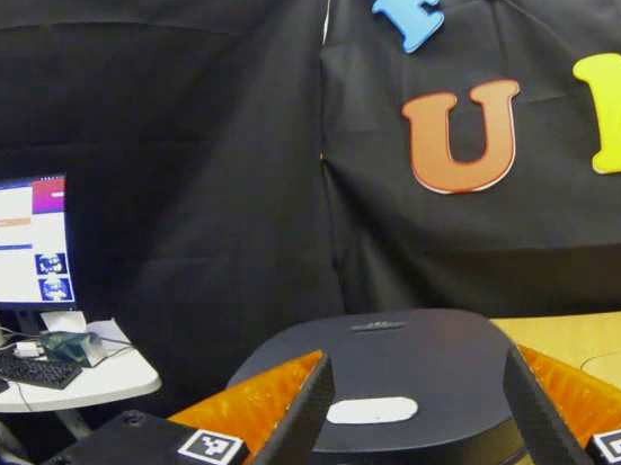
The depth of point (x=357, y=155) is 36.5 inches.
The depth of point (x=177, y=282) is 32.5 inches.
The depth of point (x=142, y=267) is 31.1 inches.
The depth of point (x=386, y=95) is 34.9 inches.
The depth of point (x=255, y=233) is 35.7 inches.
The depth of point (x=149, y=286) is 31.3 inches.
